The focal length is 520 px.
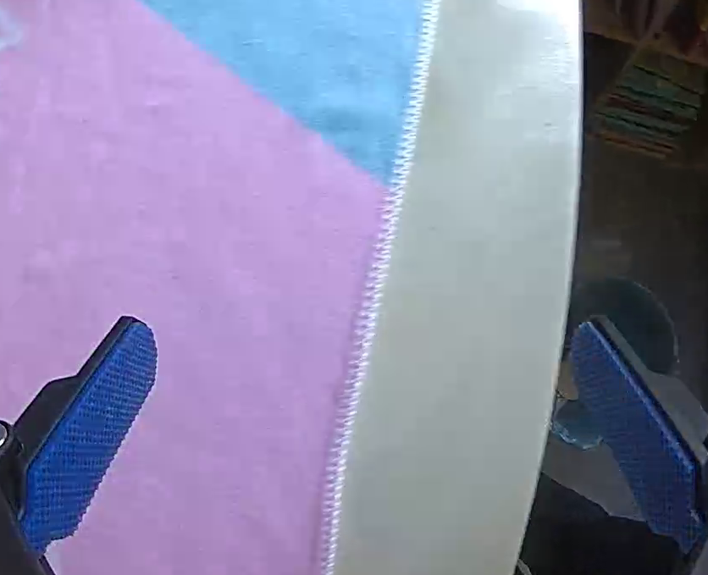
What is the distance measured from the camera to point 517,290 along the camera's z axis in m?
0.19

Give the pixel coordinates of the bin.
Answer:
(623, 328)

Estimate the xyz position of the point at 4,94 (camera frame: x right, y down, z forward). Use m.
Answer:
(-0.175, -0.087, 0.207)

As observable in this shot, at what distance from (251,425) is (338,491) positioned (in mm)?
39

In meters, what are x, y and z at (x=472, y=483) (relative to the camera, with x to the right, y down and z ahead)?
(0.042, 0.073, 0.180)

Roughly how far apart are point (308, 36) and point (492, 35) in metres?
0.08

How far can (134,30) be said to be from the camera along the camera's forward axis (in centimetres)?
21.1

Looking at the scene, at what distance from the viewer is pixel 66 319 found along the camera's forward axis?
0.19 metres

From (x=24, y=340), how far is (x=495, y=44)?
24.0cm

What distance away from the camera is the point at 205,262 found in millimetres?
193

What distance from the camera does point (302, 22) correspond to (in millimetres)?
210

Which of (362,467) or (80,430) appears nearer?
(80,430)

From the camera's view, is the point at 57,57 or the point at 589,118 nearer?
the point at 57,57

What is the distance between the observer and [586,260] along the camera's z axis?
0.95 metres

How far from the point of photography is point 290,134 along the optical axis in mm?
201

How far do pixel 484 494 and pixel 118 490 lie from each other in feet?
0.45

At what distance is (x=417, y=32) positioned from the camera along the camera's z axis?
0.686 ft
